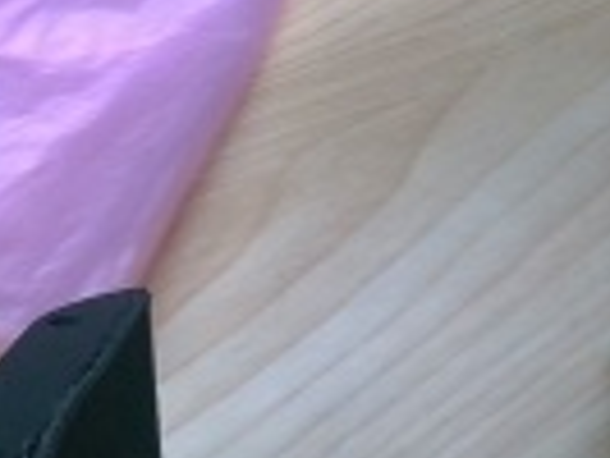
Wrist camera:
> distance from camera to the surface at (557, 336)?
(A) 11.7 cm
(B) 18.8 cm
B
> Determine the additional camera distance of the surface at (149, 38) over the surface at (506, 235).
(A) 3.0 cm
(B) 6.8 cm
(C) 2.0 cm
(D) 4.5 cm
D
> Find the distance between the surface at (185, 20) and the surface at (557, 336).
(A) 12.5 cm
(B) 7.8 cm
A
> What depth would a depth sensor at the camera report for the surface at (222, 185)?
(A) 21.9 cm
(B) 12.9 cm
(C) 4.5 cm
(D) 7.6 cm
A
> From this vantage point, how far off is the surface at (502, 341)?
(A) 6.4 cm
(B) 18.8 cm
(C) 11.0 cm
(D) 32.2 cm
B
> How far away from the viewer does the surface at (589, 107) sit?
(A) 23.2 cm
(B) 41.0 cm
A
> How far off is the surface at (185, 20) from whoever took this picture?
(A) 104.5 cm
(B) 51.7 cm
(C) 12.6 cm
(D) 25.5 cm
D
